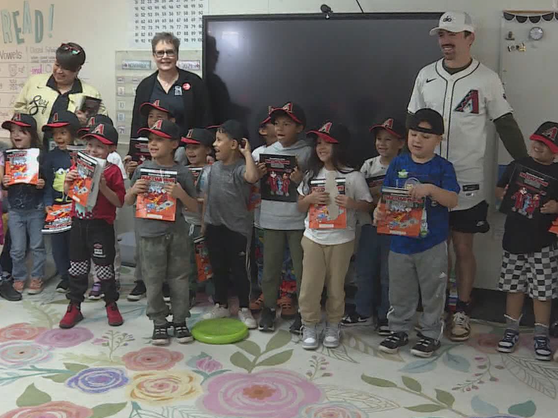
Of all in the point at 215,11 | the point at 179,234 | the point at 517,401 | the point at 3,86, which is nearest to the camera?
the point at 517,401

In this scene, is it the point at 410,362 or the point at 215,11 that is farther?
the point at 215,11

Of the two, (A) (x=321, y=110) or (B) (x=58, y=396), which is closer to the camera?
(B) (x=58, y=396)

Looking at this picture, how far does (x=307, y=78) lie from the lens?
4.36 meters

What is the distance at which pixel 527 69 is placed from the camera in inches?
160

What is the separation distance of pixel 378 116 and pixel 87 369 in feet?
7.30

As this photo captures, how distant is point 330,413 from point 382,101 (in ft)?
6.61

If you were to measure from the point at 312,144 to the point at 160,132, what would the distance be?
2.74 feet

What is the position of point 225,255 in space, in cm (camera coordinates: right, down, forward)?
(-31, 27, 400)

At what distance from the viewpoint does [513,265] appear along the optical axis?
3598 millimetres

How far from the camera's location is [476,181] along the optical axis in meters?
3.77

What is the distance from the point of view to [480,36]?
4.12 m

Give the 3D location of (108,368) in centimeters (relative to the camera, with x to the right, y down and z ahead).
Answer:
(-84, 79, 343)

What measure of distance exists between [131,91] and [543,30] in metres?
3.03

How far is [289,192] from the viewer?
3734mm

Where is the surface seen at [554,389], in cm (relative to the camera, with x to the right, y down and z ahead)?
(131, 86, 321)

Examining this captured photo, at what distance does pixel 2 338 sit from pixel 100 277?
0.60 m

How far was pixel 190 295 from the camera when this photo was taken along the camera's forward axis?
14.4 feet

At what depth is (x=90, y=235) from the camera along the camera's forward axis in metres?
3.87

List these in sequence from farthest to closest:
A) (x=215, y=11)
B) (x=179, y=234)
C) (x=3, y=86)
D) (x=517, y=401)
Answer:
1. (x=3, y=86)
2. (x=215, y=11)
3. (x=179, y=234)
4. (x=517, y=401)

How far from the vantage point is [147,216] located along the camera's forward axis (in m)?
3.56

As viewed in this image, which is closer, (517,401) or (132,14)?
(517,401)

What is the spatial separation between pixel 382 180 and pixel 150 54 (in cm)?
239
